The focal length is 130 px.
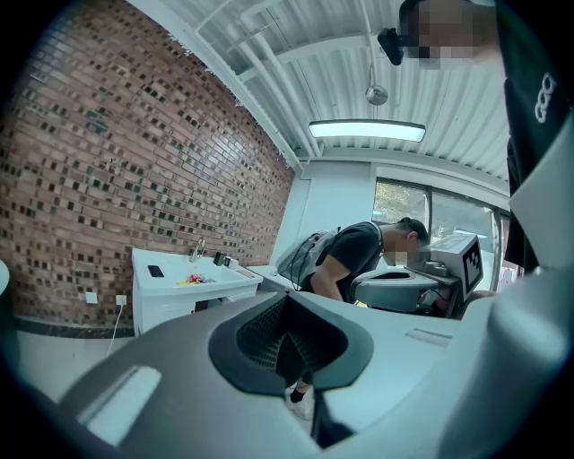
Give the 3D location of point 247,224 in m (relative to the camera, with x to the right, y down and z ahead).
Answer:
(-0.487, -0.041, 1.684)

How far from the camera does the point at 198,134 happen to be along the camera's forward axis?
2.921 feet

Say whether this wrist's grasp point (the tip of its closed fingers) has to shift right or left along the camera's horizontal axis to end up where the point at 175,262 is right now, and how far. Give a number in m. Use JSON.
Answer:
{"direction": "left", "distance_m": 0.896}

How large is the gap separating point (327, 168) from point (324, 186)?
383 mm

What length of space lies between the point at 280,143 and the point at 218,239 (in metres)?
1.524

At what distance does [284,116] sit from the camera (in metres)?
1.701

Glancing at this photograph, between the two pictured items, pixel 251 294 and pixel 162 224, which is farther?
pixel 251 294

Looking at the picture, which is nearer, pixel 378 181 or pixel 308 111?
pixel 308 111

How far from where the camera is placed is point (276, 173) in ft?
6.456

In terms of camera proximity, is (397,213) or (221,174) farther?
(397,213)

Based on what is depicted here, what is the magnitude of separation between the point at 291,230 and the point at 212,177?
144.7cm

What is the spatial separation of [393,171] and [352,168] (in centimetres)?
67.6

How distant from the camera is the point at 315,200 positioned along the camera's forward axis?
2165 millimetres

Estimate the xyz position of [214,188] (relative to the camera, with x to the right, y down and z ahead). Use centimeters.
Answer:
(-68.0, -37.2, 117.9)

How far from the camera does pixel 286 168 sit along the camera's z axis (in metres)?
2.182

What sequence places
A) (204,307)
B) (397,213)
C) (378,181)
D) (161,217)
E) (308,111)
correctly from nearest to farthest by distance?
1. (161,217)
2. (204,307)
3. (308,111)
4. (397,213)
5. (378,181)

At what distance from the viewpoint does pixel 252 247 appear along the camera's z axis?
6.028ft

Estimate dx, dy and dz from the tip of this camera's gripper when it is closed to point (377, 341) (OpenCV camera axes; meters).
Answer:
(0.028, -0.008, -0.071)

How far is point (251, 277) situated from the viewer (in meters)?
1.254

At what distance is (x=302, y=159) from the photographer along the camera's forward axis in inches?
92.03

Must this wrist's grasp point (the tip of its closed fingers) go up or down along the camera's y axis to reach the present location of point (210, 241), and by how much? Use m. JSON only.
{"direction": "down", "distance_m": 0.085}

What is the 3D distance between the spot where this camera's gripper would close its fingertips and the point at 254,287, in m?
1.283

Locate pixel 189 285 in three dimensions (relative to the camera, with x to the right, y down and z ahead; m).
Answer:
(-0.557, 0.334, 0.652)

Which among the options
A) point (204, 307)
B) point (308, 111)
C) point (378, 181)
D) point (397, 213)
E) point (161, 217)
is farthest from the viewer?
point (378, 181)

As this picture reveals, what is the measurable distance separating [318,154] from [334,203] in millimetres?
846

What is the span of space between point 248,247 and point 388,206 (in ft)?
7.463

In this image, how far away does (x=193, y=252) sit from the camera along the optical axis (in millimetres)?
1111
